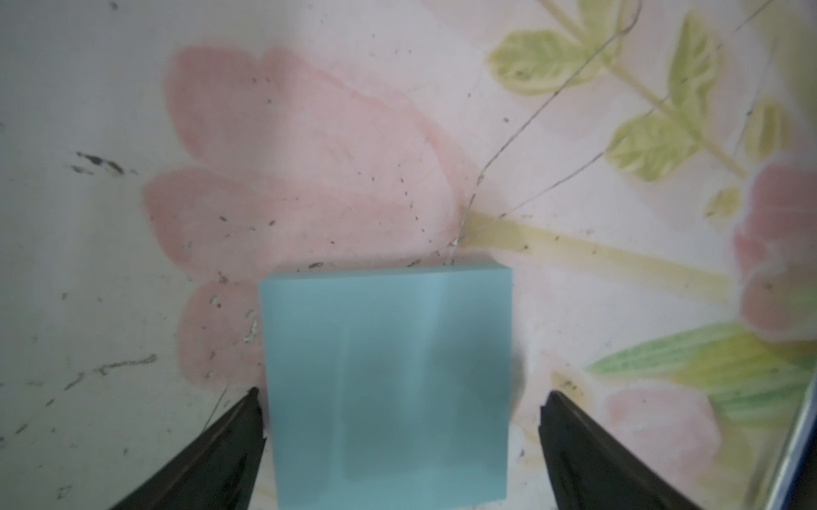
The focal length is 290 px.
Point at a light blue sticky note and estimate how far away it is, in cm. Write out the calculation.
Position in the image: (387, 347)
Opposite edges: (268, 395), (510, 385)
Span in the image = √((510 − 268)² + (395 − 385)²) = 242 px
Real span ≈ 7.6 cm
Distance = focal length × real span / span in the image = 290 × 7.6 / 242 = 9.1 cm
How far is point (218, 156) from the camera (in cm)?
8.7
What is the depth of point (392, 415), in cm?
9.1
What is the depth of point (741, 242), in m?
0.109
